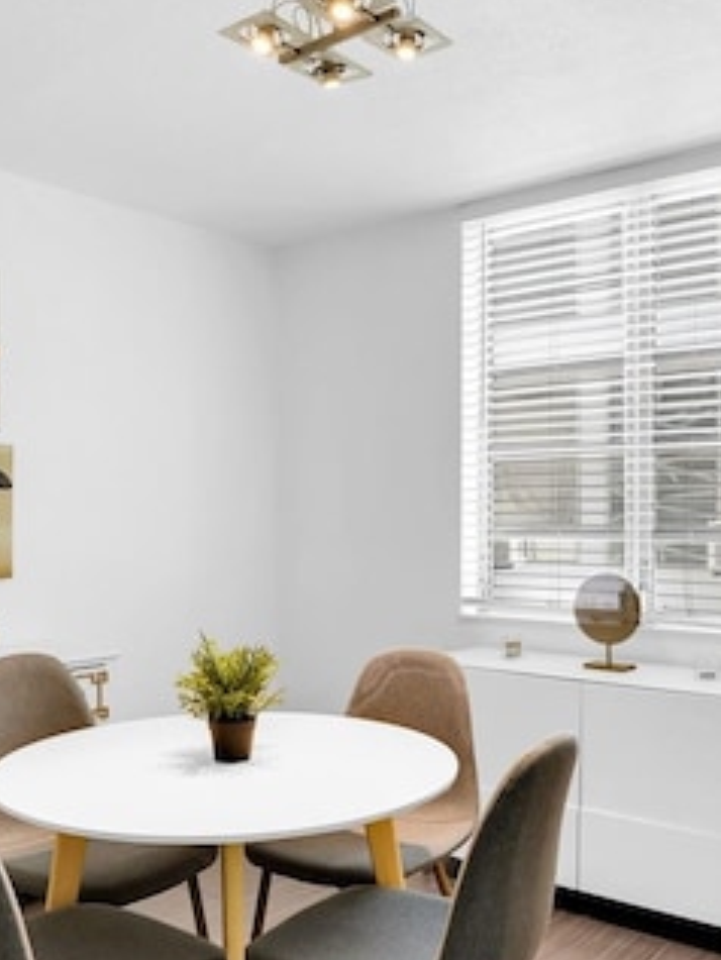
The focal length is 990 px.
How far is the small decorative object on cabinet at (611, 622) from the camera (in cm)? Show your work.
Edge pixels: (607, 572), (607, 672)
Actual size ≈ 34.6 cm
Apparent size = 672 - 572 = 100 px
Depth = focal length × actual size / apparent size = 990 × 34.6 / 100 = 342.5 cm
